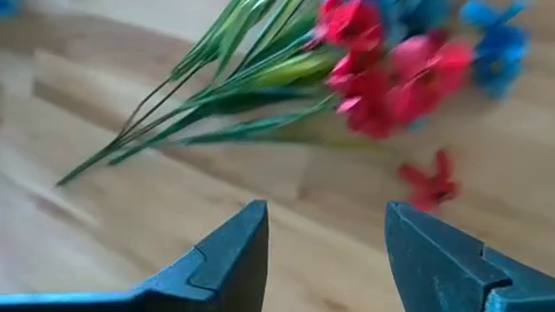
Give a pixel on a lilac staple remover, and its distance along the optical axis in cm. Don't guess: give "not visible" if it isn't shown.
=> not visible
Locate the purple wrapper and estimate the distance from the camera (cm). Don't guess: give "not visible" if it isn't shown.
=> not visible
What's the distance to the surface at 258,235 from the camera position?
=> That's 8.3 cm.
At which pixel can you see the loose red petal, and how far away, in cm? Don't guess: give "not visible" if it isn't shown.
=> 424,181, 19.9 cm
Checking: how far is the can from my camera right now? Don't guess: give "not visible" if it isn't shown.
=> not visible
